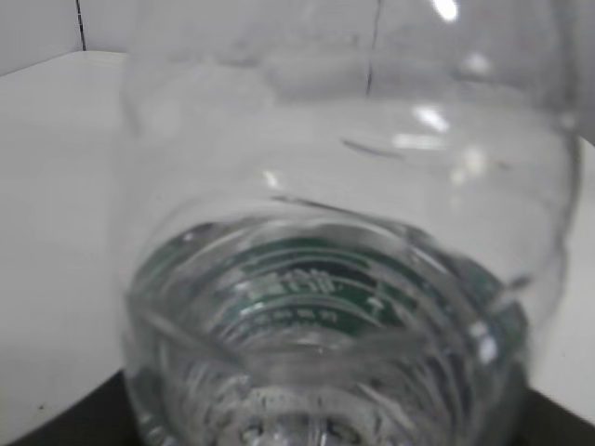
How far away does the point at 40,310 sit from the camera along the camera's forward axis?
20.5 centimetres

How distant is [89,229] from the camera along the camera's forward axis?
0.27 metres

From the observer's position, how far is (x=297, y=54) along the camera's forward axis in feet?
2.01

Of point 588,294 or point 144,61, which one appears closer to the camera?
point 588,294

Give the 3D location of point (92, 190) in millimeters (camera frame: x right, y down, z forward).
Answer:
(-136, -11, 306)

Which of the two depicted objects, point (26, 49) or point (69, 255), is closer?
point (69, 255)

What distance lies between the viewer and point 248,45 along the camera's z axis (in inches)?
24.09

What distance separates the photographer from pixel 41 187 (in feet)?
1.00

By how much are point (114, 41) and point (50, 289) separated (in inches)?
19.44

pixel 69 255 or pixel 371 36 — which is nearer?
pixel 69 255

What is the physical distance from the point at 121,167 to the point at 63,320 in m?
0.17

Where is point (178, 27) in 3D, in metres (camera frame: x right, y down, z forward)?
(-0.157, -0.238, 0.606)

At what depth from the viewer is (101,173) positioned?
328 millimetres

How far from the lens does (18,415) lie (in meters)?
0.16

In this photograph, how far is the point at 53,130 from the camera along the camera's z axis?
38.6cm

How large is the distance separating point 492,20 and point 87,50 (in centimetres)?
53.0

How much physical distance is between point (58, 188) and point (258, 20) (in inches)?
15.52
